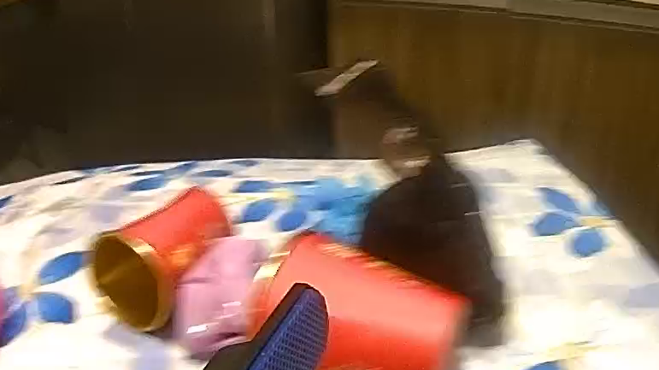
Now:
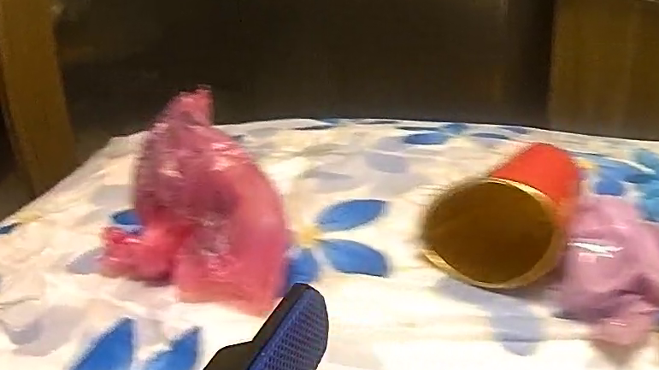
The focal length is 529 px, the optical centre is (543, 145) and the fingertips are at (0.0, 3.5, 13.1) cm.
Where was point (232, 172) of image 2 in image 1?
out of view
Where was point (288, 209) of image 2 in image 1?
[20, 267]
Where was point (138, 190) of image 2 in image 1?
out of view
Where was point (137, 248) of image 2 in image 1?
out of view
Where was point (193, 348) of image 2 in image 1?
out of view
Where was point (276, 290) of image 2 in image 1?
out of view
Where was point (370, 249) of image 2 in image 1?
[66, 298]
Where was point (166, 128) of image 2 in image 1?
out of view
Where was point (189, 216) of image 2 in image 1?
out of view
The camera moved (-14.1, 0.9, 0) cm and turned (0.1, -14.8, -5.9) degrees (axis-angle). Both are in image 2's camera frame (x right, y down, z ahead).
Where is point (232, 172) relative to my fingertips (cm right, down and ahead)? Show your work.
In image 1: out of view, so can't triangulate
Depth by eye ≈ 22.5 cm
Right of the camera ≈ -15.1 cm
Down from the camera ≈ 1.3 cm
Offset = (right, down, depth) - fingertips = (-15.1, 1.3, 22.5) - (0.0, 3.5, 13.1) = (-15.1, -2.2, 9.4) cm
Between the fingers? no
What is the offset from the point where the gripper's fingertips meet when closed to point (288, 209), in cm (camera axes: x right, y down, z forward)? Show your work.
In image 1: (20, 267)
Lens distortion: too large to triangulate
Depth by eye ≈ 31.0 cm
Right of the camera ≈ -16.4 cm
Down from the camera ≈ 4.2 cm
Offset = (right, down, depth) - fingertips = (-16.4, 4.2, 31.0) - (0.0, 3.5, 13.1) = (-16.4, 0.7, 17.9) cm
Between the fingers? no
